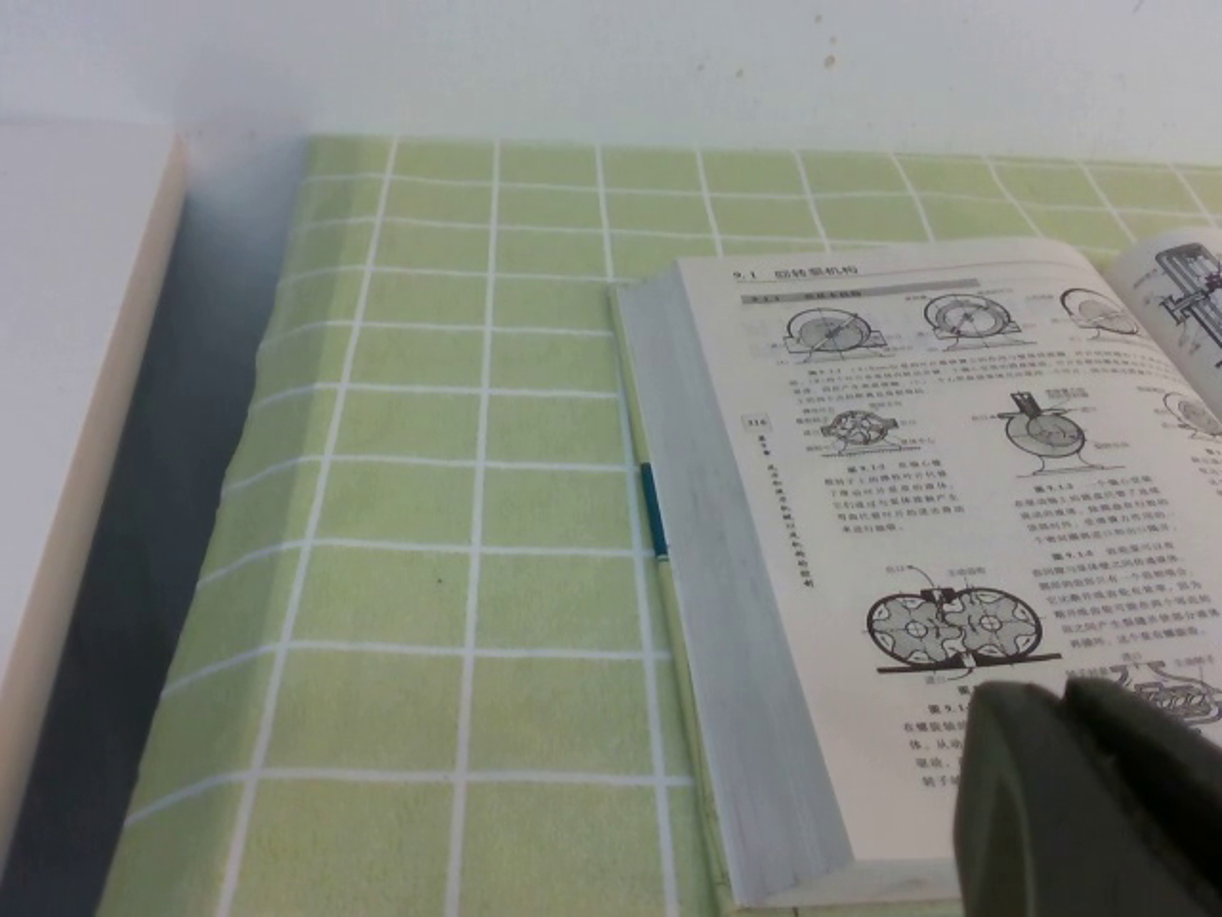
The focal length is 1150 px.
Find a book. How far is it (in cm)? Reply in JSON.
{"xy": [930, 463], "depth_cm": 36.0}
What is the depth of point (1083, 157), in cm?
60.6
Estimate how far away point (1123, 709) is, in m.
0.102
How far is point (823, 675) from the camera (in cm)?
29.3
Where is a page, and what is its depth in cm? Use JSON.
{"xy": [1169, 277], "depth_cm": 45.4}
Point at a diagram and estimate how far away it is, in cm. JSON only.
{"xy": [816, 333], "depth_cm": 42.1}
